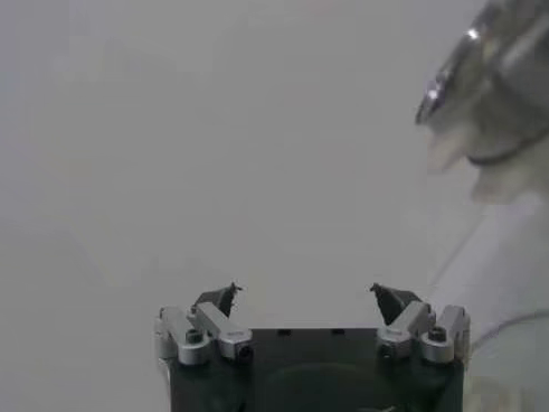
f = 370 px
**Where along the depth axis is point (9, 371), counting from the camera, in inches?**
approximately 27.6 inches

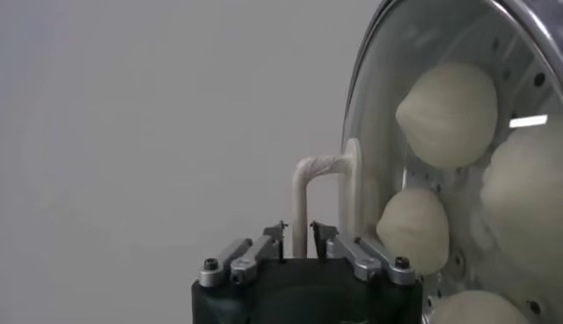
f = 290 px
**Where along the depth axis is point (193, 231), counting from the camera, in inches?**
approximately 19.3 inches

